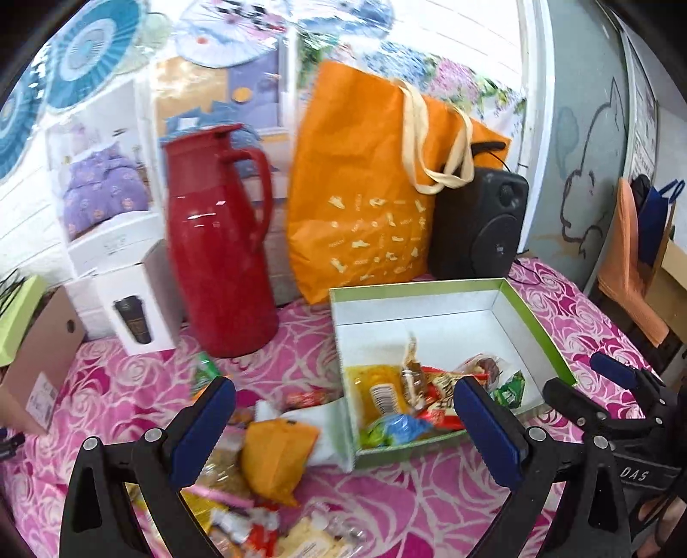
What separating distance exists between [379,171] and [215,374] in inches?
12.79

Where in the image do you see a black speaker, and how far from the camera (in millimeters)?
(477, 227), 333 millimeters

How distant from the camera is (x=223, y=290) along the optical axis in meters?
0.300

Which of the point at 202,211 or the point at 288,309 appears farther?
the point at 288,309

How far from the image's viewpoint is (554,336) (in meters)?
0.362

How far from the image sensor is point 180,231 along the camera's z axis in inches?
9.85

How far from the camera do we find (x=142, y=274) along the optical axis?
26.8 cm

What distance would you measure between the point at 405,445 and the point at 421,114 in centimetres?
37.0

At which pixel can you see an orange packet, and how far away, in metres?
(277,455), 0.199 metres

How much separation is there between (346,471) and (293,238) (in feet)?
0.867

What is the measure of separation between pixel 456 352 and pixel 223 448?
1.021ft

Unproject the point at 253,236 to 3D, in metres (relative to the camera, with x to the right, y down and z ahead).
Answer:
(-0.101, -0.072, 0.278)

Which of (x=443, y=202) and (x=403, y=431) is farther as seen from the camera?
(x=443, y=202)

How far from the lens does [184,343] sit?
1.150 ft

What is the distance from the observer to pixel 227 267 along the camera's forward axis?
289 mm

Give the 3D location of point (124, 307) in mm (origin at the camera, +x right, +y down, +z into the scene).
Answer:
(-310, 9, 277)

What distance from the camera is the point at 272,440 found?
208 millimetres

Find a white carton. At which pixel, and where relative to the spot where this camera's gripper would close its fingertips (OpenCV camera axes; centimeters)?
[132, 309], offset (-29.7, -2.3, 15.4)

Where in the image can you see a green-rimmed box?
(536, 317)

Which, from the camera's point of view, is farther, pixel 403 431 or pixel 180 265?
pixel 180 265

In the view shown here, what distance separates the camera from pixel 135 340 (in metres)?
0.307

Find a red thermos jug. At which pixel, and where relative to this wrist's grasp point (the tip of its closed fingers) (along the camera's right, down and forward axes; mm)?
(219,249), offset (-143, -95, 144)

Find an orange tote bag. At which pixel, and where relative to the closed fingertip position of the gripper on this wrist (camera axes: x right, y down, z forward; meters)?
(365,193), offset (0.028, -0.177, 0.198)
